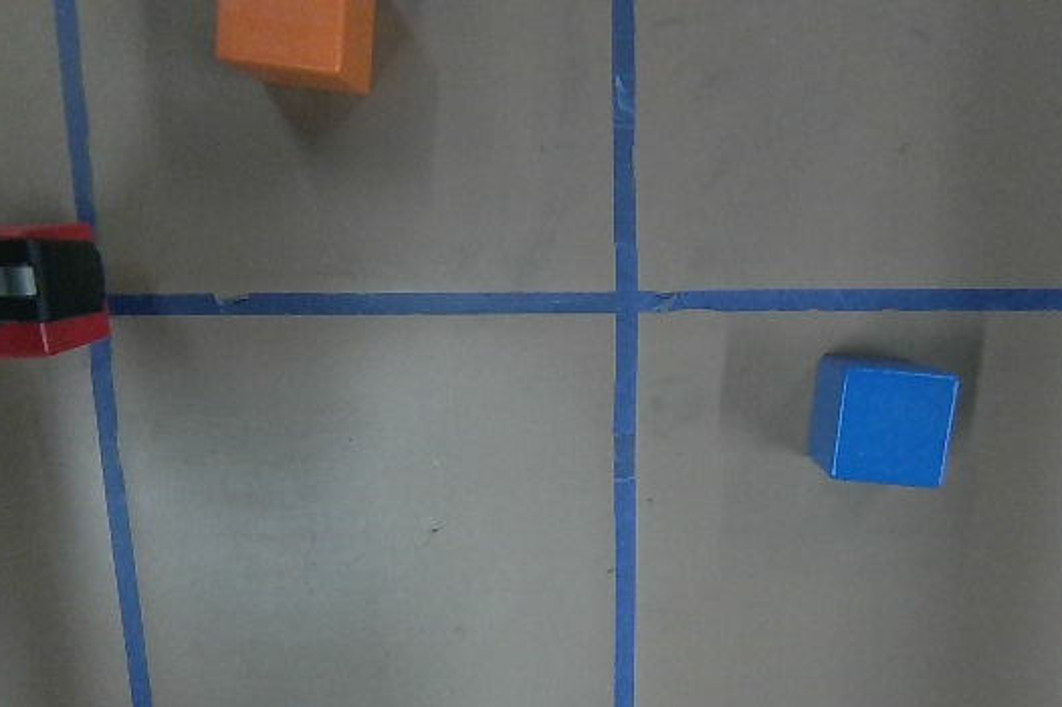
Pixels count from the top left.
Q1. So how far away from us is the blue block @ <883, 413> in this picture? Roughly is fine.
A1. About 0.40 m.

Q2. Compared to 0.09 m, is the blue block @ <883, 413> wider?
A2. No.

